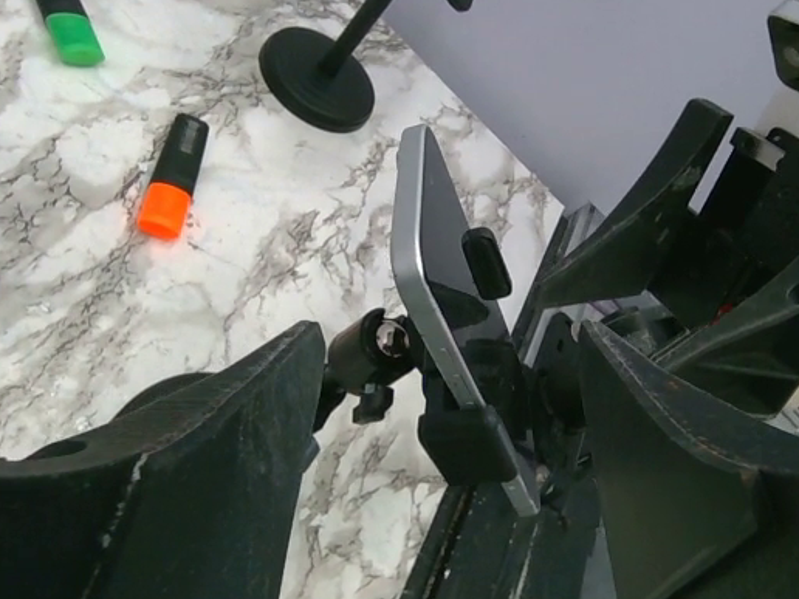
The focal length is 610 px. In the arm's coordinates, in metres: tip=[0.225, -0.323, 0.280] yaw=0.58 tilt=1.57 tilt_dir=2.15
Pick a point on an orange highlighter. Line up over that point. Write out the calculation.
Orange highlighter: at (164, 211)
Where the gripper would land: (142, 555)
Gap right in the image ≈ -0.058 m, after correcting for the viewing angle (in raw pixels, the point is right of the landing spot)
Gap up in the image ≈ 0.193 m
Image right, in the arm's axes = (cos(yaw), sin(yaw)) = (cos(0.58), sin(0.58)) = (0.836, 0.548)
Image up, in the arm's axes = (-sin(yaw), cos(yaw)) = (-0.548, 0.836)
Move = gap right × image right + gap up × image up = -0.058 × (0.836, 0.548) + 0.193 × (-0.548, 0.836) = (-0.154, 0.130) m
Target = tip + move = (0.225, -0.323) + (-0.154, 0.130) = (0.071, -0.193) m
Length of the move = √((-0.154)² + 0.130²) = 0.202 m
Lined up already (within 0.02 m)? 0.202 ≥ 0.02, so no
